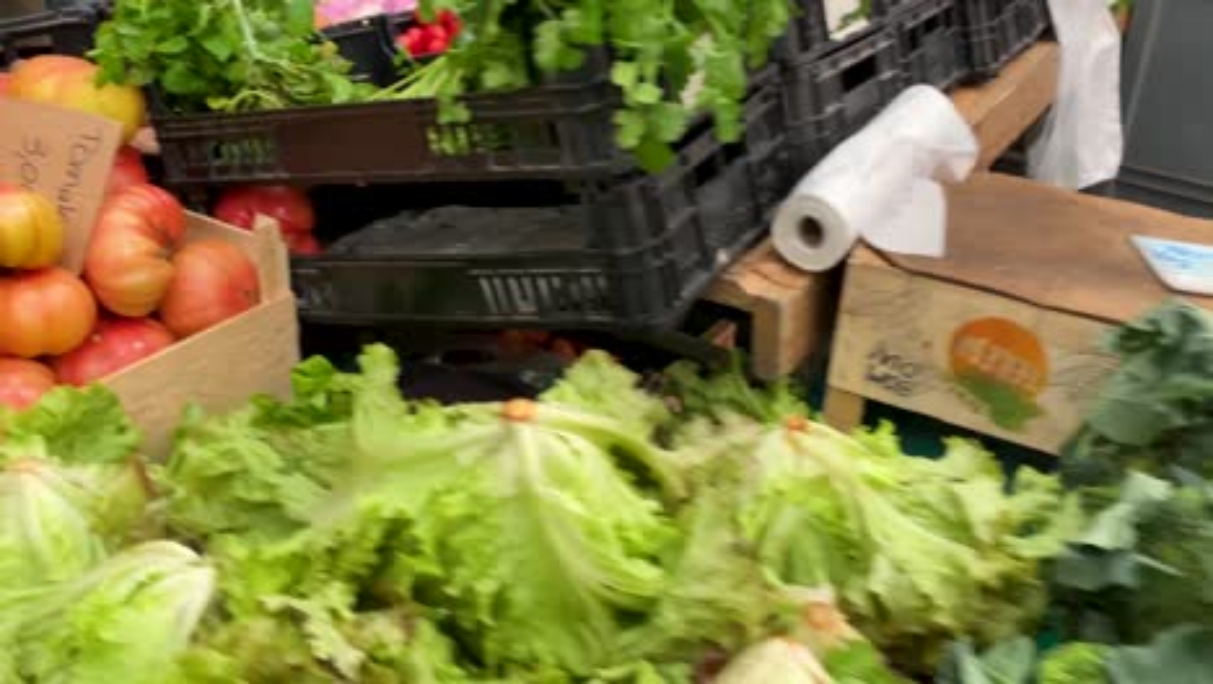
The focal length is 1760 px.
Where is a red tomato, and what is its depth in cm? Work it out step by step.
Position in the image: (136, 250)
Endpoints: (117, 312), (151, 187)
Apparent size = sqrt((151 - 117)^2 + (312 - 187)^2) = 130 px
Real size ≈ 11.1 cm
Distance = focal length * real size / apparent size = 1760 * 11.1 / 130 = 150.3 cm
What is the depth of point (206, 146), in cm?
162.1
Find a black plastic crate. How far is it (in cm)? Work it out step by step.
Position in the image: (563, 244)
Endpoints: (299, 307), (786, 187)
Apparent size = sqrt((786 - 299)^2 + (307 - 187)^2) = 502 px
Real size ≈ 43.2 cm
Distance = focal length * real size / apparent size = 1760 * 43.2 / 502 = 151.5 cm
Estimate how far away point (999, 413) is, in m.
1.61
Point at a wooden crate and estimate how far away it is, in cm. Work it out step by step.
Position in the image: (219, 348)
Endpoints: (146, 452), (286, 255)
Apparent size = sqrt((286 - 146)^2 + (452 - 255)^2) = 242 px
Real size ≈ 20.8 cm
Distance = focal length * real size / apparent size = 1760 * 20.8 / 242 = 151.3 cm
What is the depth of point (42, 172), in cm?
155.0
